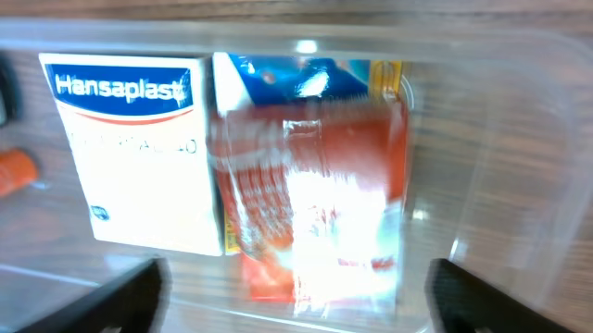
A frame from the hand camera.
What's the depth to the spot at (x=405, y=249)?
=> Roughly 19.0 cm.
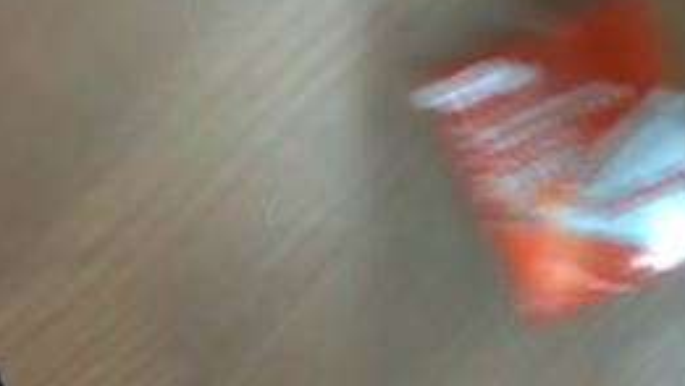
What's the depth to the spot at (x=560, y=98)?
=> Roughly 24.8 cm.
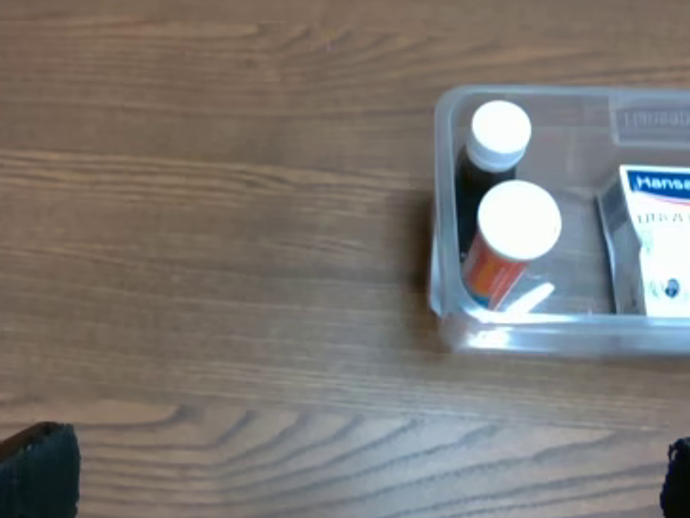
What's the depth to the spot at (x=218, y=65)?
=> Roughly 44.8 cm.
